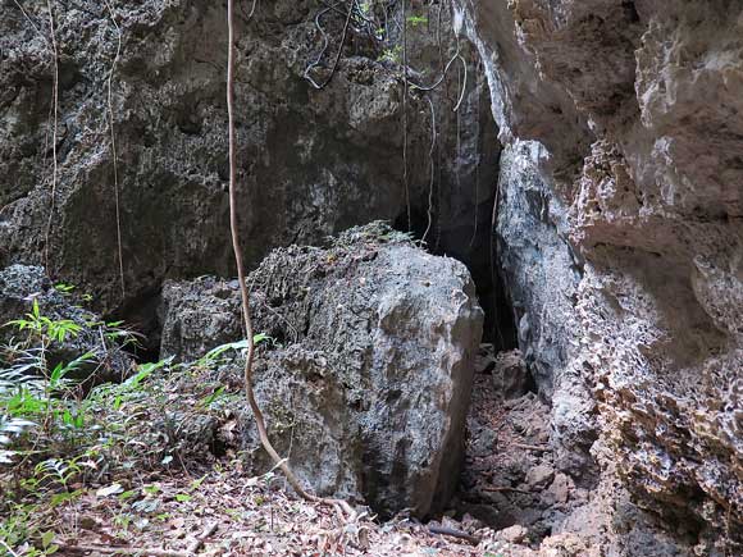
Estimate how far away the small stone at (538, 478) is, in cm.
425.0
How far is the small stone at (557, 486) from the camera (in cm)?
411.7
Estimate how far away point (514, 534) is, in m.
3.20
